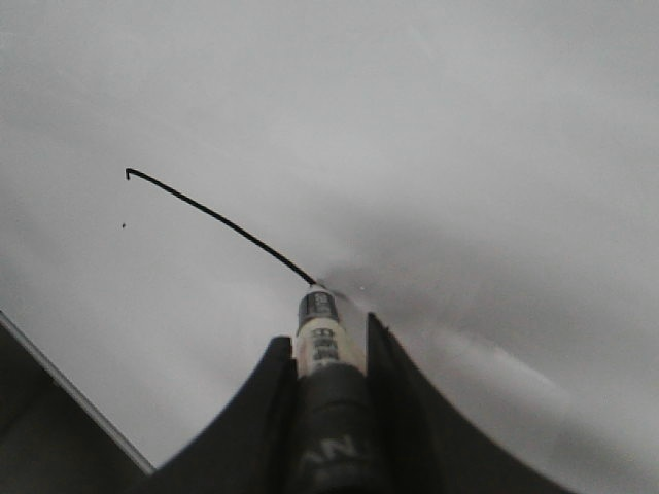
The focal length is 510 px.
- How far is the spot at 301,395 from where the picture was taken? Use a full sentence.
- The spot at 301,395 has a depth from the camera of 8.7 cm.
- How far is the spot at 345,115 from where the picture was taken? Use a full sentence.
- The spot at 345,115 has a depth from the camera of 17.2 cm.
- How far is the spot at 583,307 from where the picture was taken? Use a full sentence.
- The spot at 583,307 has a depth from the camera of 14.5 cm.
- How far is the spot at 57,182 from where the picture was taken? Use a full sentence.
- The spot at 57,182 has a depth from the camera of 30.4 cm.
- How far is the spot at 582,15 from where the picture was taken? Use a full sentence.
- The spot at 582,15 has a depth from the camera of 12.9 cm.
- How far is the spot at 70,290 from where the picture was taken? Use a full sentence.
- The spot at 70,290 has a depth from the camera of 36.1 cm.
